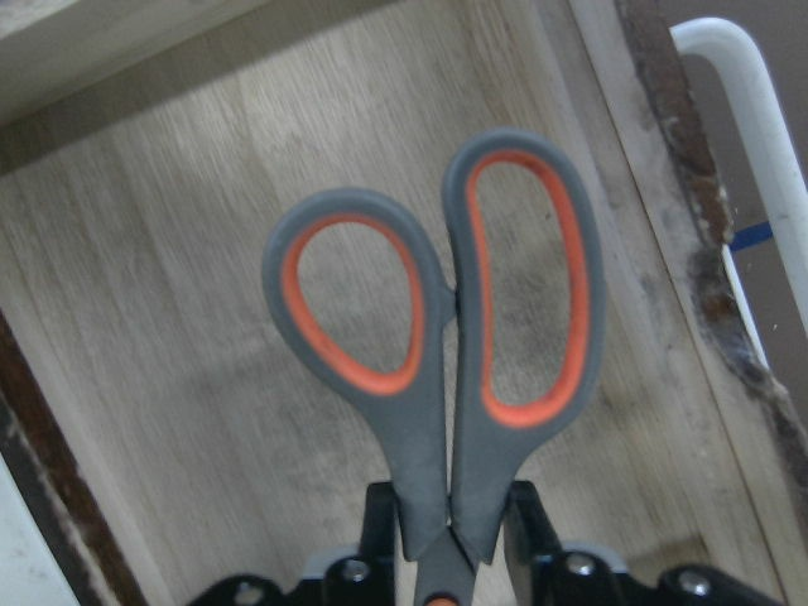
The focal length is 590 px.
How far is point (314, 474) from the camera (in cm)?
23.3
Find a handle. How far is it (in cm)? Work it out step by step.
Pixel: (498, 434)
Edge pixels: (460, 346), (601, 342)
Size in the image = √((601 - 460)² + (346 - 342)²) = 141 px
Physical size ≈ 3.4 cm
Distance from the camera = focal length · physical size / size in the image = 590 · 3.4 / 141 = 14.2 cm
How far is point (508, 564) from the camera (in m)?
0.152
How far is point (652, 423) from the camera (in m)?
0.218
